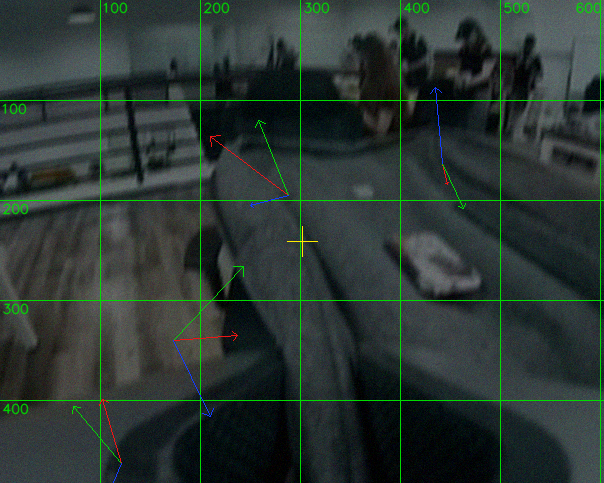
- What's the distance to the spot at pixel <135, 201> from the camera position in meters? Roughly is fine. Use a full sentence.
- From the viewpoint of this photo, the spot at pixel <135, 201> is 2.7 metres away.
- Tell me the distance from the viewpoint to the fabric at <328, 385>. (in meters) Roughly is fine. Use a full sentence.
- From where the picture was taken, the fabric at <328, 385> is about 0.1 metres away.
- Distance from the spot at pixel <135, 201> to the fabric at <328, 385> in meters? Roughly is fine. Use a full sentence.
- The segment joining the fabric at <328, 385> and the spot at pixel <135, 201> has a length of 3.0 metres.
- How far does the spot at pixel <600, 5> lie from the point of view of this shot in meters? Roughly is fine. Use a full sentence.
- Relative to the camera, the spot at pixel <600, 5> sits at a depth of 3.1 metres.
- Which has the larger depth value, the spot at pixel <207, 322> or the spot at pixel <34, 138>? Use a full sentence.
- Between the spot at pixel <207, 322> and the spot at pixel <34, 138>, the object deeper in the scene is the spot at pixel <34, 138>.
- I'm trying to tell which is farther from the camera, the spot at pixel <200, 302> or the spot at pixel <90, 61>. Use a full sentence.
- Depth comparison of the spot at pixel <200, 302> and the spot at pixel <90, 61>: the farther is the spot at pixel <90, 61>.
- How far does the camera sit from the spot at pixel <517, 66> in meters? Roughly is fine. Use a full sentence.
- From where the picture was taken, the spot at pixel <517, 66> is about 4.1 metres away.
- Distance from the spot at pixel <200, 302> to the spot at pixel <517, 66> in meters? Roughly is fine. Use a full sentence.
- Measured point to point, the spot at pixel <517, 66> and the spot at pixel <200, 302> are 5.3 metres apart.
